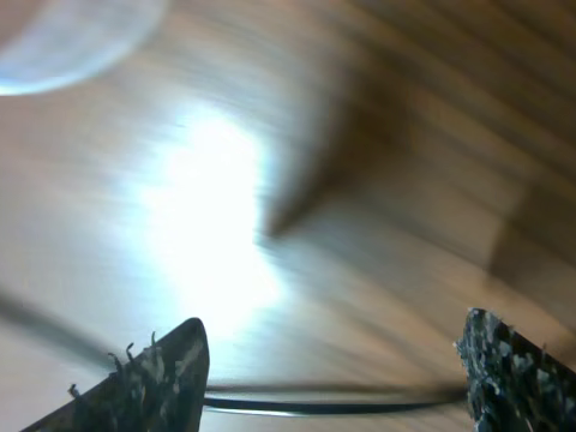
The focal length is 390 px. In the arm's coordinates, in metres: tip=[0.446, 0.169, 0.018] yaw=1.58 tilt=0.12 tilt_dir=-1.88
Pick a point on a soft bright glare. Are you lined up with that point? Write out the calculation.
Soft bright glare: at (199, 204)
Going straight down, the gripper lands at: (334, 297)
Offset right in the image ≈ -0.039 m
Offset up in the image ≈ 0.029 m
Image right, in the arm's axes = (cos(yaw), sin(yaw)) = (cos(1.58), sin(1.58)) = (-0.009, 1.000)
Image up, in the arm's axes = (-sin(yaw), cos(yaw)) = (-1.000, -0.009)
Move = offset right * image right + offset up * image up = -0.039 * (-0.009, 1.000) + 0.029 * (-1.000, -0.009) = (-0.029, -0.039) m
New position = tip + move = (0.446, 0.169) + (-0.029, -0.039) = (0.417, 0.130) m
Distance to move = sqrt((-0.029)^2 + (-0.039)^2) = 0.049 m
Lined up (within 0.02 m)? 0.049 >= 0.02, so no
